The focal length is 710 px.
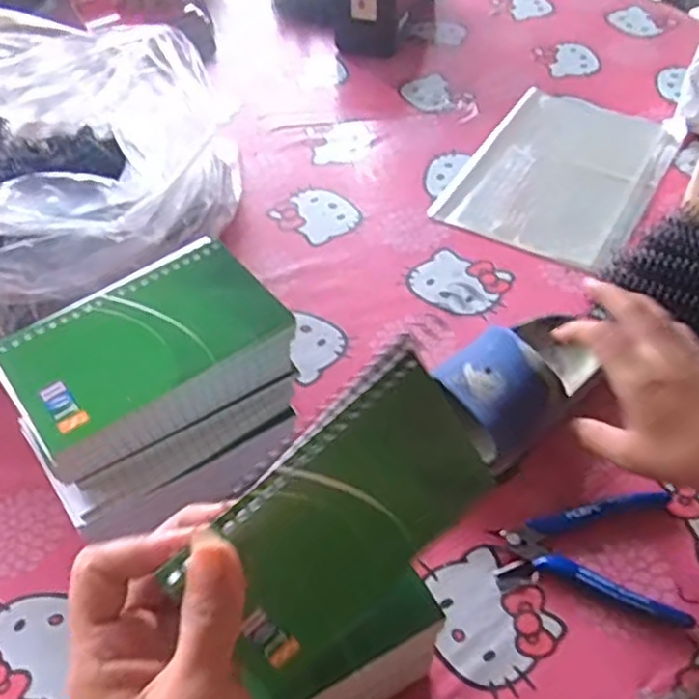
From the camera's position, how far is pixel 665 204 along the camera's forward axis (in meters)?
0.664

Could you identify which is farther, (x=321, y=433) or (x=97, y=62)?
(x=97, y=62)

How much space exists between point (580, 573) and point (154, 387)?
0.915 ft

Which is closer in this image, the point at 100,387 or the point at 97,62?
the point at 100,387

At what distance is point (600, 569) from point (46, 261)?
1.422ft

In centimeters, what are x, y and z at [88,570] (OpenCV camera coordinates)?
(-9.5, 8.1, 25.5)

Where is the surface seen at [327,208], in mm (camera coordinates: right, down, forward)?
(-21, -136, 690)

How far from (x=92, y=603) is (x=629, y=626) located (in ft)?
1.026

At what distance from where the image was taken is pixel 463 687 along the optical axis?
39.6 centimetres

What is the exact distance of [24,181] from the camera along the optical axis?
0.484 meters

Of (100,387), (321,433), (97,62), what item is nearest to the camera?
(321,433)

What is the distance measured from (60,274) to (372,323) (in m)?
0.243

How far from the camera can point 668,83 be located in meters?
0.821

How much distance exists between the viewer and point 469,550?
1.471 feet

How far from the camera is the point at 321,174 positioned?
0.732 m

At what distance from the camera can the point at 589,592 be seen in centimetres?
42.5

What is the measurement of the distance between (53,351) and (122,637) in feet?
0.513

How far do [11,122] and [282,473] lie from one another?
1.790 ft

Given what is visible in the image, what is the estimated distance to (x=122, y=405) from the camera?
0.327 m

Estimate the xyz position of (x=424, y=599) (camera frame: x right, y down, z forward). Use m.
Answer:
(0.035, 0.119, 0.331)

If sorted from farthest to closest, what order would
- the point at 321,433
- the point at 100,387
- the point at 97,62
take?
the point at 97,62, the point at 100,387, the point at 321,433

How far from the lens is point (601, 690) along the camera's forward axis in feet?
1.290
